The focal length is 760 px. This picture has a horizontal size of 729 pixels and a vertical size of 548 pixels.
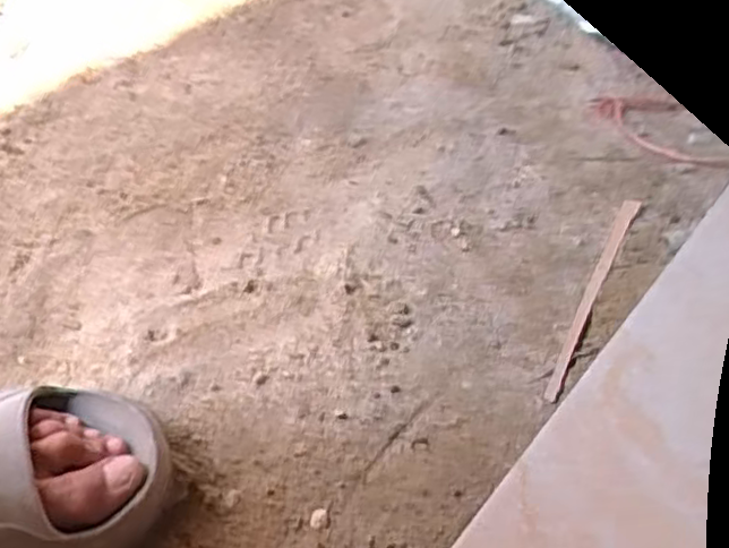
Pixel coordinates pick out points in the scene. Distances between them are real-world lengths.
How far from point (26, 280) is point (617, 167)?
0.50 meters

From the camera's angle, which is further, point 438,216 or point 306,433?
point 438,216

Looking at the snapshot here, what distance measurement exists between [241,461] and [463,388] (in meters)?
0.15

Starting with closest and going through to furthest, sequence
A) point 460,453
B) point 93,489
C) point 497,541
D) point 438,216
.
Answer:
point 497,541, point 93,489, point 460,453, point 438,216

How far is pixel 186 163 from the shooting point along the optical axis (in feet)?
2.26

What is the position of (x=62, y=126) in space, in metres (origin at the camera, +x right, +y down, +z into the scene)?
(-0.295, -0.144, 0.747)

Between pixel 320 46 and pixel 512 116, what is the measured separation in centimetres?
24.5

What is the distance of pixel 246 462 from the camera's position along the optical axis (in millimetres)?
468

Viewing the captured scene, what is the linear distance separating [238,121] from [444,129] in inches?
7.83

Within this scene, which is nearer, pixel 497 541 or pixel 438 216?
pixel 497 541

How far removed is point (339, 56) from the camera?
0.85 m

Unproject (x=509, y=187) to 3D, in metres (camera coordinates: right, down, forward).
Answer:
(0.127, -0.076, 0.667)

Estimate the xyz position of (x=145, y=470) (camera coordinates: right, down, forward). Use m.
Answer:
(-0.119, 0.107, 0.417)

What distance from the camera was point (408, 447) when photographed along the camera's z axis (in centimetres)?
47.3

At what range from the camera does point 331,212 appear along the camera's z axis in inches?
24.89

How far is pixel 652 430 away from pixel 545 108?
19.62 inches

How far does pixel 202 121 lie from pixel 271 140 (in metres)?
0.08

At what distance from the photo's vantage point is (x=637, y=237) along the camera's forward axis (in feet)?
2.01

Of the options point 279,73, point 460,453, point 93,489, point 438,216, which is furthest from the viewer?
point 279,73

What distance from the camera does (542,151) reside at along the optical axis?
0.70m

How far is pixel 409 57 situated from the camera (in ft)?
2.73

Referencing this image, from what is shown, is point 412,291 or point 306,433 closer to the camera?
point 306,433

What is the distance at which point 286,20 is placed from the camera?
94.2 cm
